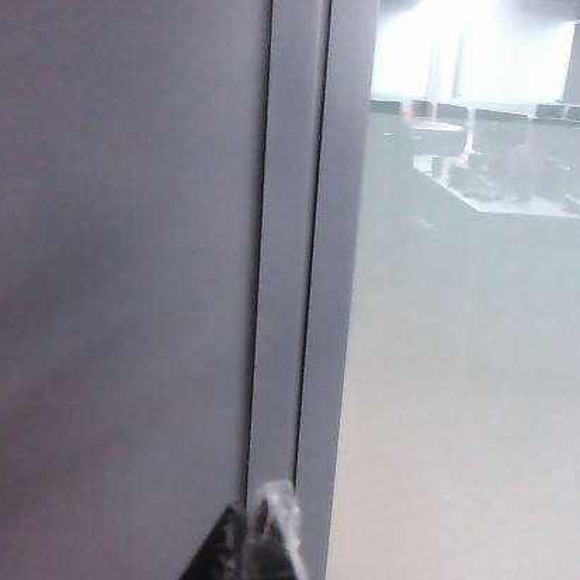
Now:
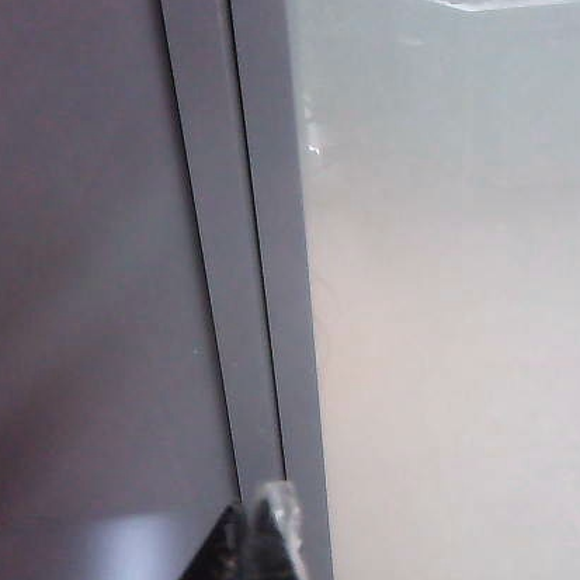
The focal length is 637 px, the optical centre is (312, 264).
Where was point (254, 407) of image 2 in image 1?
out of view
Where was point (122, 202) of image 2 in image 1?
[187, 546]
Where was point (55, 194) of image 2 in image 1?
[138, 534]
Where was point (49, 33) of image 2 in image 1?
[165, 430]
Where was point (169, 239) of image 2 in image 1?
hidden
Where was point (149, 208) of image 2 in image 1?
hidden
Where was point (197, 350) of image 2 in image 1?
out of view
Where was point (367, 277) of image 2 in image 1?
out of view
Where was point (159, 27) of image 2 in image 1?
[244, 435]
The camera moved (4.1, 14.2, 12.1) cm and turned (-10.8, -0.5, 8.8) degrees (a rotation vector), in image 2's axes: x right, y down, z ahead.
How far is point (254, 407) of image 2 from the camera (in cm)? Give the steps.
Match in image 1: out of view, so can't triangulate
Depth by eye ≈ 37.4 cm
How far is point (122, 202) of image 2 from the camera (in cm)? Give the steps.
Match in image 1: (187, 546)
Lens distortion: small
Corrected for the turn = (187, 546) rotated by (10.8, 0.5, -8.8) degrees = (233, 426)
Disparity in y = 426 - 202 = 224 px
Pixels from centre = 426 - 264 = 162 px
Depth = (focal length * move down - pixels from centre * move ahead) / disparity = (637 * 14.2 - 162 * 12.1) / 224 = (9045.4 - 1960.2) / 224 = 7085.2 / 224 = 31.6 cm
